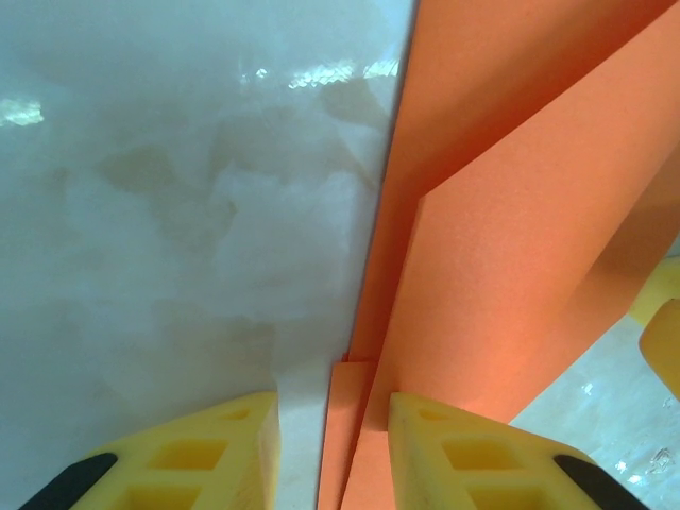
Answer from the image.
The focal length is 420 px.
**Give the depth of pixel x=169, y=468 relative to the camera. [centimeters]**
About 6.8 centimeters

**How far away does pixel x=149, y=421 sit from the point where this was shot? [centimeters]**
About 8.1 centimeters

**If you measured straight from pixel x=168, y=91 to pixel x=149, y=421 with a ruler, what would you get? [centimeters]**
About 6.1 centimeters

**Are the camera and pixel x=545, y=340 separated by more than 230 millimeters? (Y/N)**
N

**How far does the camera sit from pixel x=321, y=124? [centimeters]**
About 7.1 centimeters

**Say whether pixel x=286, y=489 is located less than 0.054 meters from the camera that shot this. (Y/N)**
N

